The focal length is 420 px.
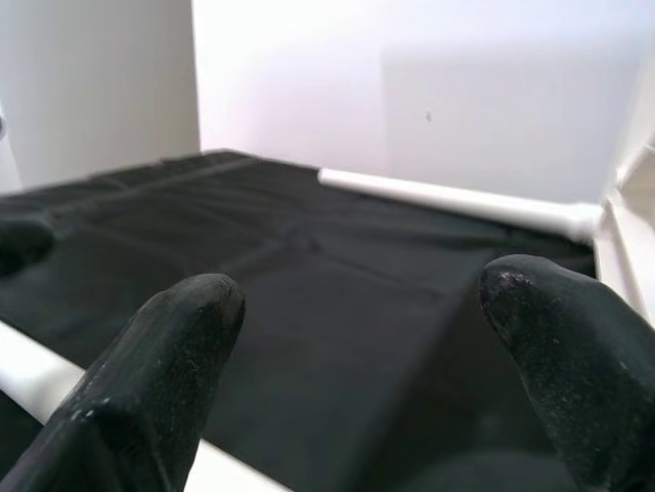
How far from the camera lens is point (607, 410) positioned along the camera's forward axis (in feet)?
0.208

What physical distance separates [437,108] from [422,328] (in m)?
0.410

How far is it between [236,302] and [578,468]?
0.073 metres

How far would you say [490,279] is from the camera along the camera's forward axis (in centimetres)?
9.7

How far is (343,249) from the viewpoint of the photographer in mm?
482

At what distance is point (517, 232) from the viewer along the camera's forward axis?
54.9 cm

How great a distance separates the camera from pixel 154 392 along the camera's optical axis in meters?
0.062

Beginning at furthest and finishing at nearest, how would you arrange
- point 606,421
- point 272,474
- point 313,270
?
1. point 313,270
2. point 272,474
3. point 606,421

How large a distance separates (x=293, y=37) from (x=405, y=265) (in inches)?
20.84

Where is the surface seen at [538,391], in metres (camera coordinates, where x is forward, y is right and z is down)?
(0.079, 0.040, 0.029)

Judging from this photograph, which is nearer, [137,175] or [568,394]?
[568,394]

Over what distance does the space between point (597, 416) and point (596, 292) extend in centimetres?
2.0

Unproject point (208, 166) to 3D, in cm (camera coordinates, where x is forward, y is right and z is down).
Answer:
(79.9, -23.1, -14.3)

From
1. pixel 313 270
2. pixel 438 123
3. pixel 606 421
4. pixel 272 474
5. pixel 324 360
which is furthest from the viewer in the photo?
pixel 438 123

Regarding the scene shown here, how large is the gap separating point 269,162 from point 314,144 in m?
0.106

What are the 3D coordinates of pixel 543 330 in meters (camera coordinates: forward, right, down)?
(0.078, 0.041, 0.017)

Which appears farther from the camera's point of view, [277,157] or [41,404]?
[277,157]

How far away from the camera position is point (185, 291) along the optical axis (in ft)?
0.267

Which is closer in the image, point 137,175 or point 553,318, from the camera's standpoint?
point 553,318

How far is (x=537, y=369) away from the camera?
0.080 m

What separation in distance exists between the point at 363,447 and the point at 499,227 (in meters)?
0.413

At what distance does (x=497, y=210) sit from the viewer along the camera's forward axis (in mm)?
566

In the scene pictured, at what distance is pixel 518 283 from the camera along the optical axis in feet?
0.273
